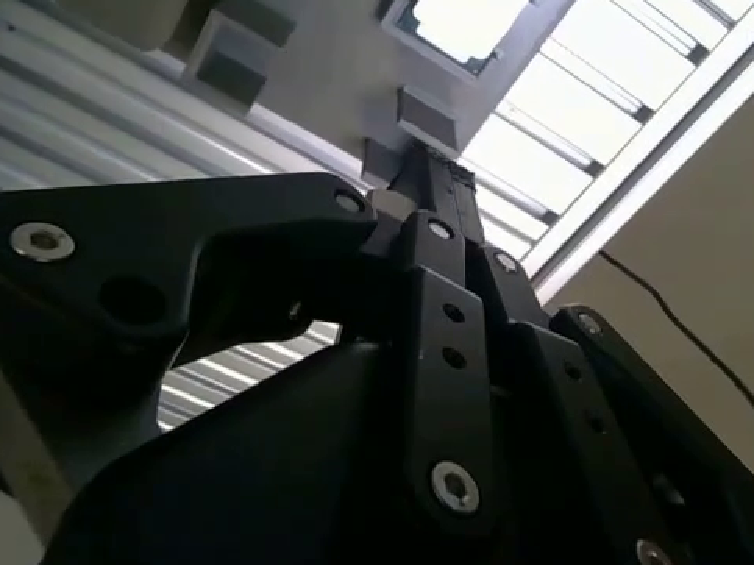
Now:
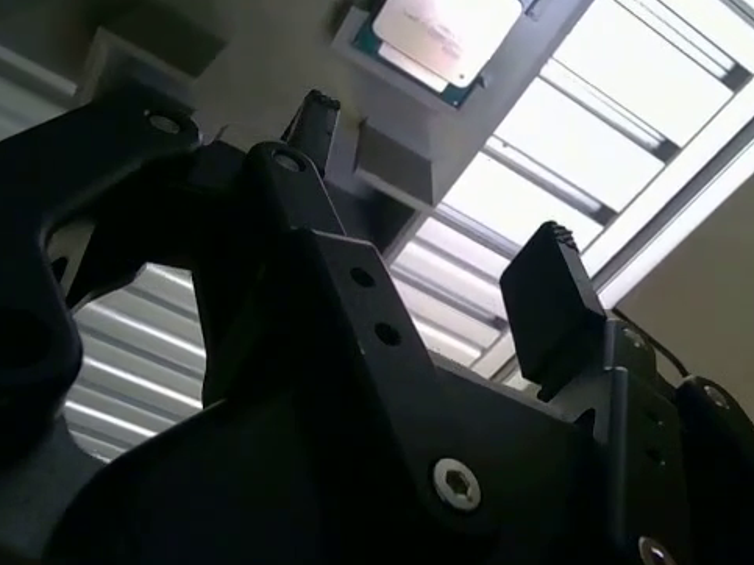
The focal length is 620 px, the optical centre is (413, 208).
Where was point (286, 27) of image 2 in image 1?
[343, 12]
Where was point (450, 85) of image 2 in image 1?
[471, 57]
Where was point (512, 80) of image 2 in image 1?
[519, 54]
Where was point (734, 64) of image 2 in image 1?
[696, 43]
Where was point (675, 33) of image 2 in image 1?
[647, 18]
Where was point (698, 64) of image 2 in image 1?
[667, 43]
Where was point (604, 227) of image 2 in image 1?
[594, 178]
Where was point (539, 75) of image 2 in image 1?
[540, 51]
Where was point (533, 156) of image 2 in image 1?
[535, 118]
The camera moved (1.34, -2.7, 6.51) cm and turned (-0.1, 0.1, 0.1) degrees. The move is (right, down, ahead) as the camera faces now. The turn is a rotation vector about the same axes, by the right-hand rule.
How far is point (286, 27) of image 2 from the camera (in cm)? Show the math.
Same point in image 1: (343, 12)
Lens distortion: small
Corrected for the turn = (343, 12) rotated by (0.1, -0.1, -0.1) degrees = (342, 11)
Shift in x = 342 - 286 = 56 px
Pixels from centre = 342 - 413 = -71 px
Depth = (focal length · move right - pixels from centre · move ahead) / shift = (620 · 1.34 - (-71) · 6.51) / 56 = (830.8 - (-462.21)) / 56 = 1293.01 / 56 = 23.1 cm
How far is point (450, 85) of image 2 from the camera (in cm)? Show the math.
Same point in image 1: (471, 57)
Lens distortion: small
Corrected for the turn = (471, 57) rotated by (0.1, -0.1, -0.1) degrees = (470, 56)
Shift in y = 56 - 85 = -29 px
Pixels from centre = 56 - 208 = -152 px
Depth = (focal length · move down - pixels from centre · move ahead) / shift = (620 · (-2.7) - (-152) · 6.51) / (-29) = (-1674 - (-989.52)) / (-29) = -684.48 / (-29) = 23.6 cm
